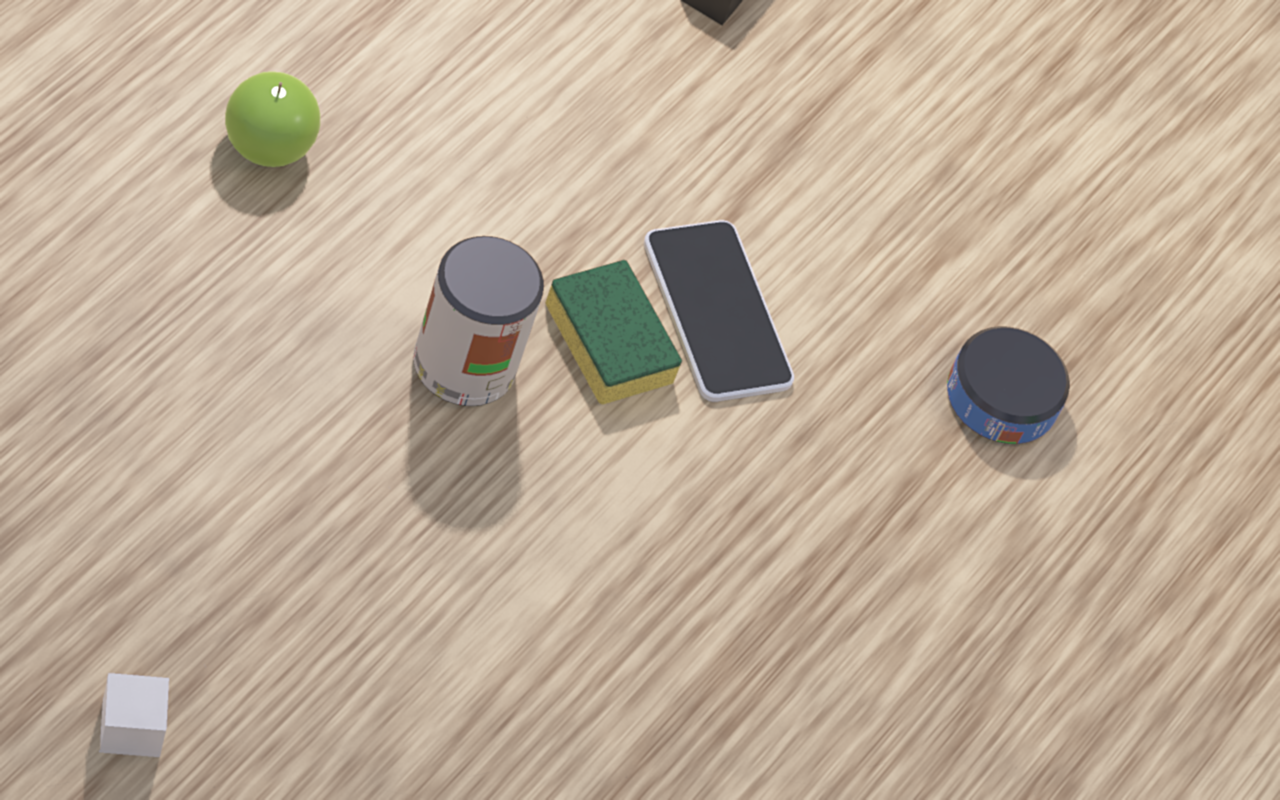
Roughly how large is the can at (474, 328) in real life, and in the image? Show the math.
Actual size ≈ 12.5 cm
Opposite edges: (450, 402), (504, 239)
Size in the image = √((504 − 450)² + (402 − 239)²) = 172 px
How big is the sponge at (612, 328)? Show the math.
Actual size ≈ 10.0 cm
Opposite edges: (581, 271), (646, 391)
Size in the image = √((646 − 581)² + (391 − 271)²) = 136 px
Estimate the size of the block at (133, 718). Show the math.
Actual size ≈ 5.1 cm
Opposite edges: (131, 754), (137, 676)
Size in the image = √((137 − 131)² + (754 − 676)²) = 78 px
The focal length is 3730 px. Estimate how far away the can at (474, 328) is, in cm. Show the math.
Distance = focal length × actual size / size in the image = 3730 × 12.5 / 172 = 271.1 cm
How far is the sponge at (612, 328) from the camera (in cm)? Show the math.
Distance = focal length × actual size / size in the image = 3730 × 10.0 / 136 = 274.3 cm
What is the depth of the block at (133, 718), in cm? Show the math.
Distance = focal length × actual size / size in the image = 3730 × 5.1 / 78 = 243.9 cm
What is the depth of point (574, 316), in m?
2.647
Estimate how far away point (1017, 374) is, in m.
2.697
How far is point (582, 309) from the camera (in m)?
2.652
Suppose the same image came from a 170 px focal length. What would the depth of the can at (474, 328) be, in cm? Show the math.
Distance = focal length × actual size / size in the image = 170 × 12.5 / 172 = 12.4 cm
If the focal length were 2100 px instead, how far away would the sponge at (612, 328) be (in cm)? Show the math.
Distance = focal length × actual size / size in the image = 2100 × 10.0 / 136 = 154.4 cm
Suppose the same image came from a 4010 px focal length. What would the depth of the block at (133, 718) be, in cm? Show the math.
Distance = focal length × actual size / size in the image = 4010 × 5.1 / 78 = 262.2 cm
